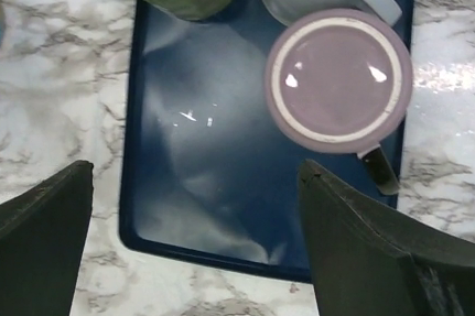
For the purple cup at [338, 74], the width is 0.077 m.
Between the dark blue rectangular tray and the purple cup at [338, 74], the one that comes first in depth is the purple cup.
